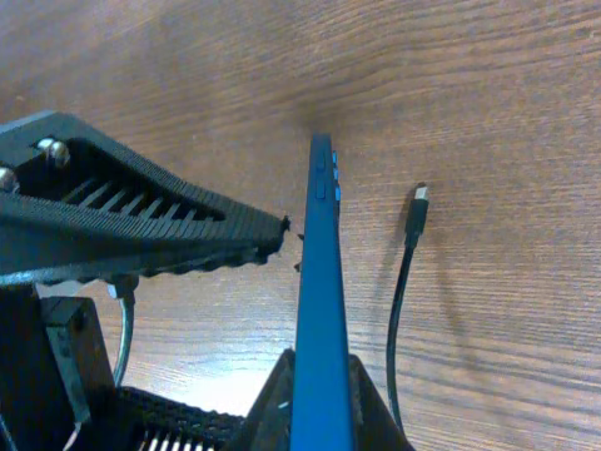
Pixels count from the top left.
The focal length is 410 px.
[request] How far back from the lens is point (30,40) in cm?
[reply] 45.0
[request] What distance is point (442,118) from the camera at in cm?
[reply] 20.4
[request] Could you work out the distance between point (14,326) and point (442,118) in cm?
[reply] 19.8
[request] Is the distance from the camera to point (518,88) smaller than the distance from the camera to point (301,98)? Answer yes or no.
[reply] yes
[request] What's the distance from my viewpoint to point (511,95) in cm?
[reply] 18.5
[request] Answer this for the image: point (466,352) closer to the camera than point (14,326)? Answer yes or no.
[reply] no
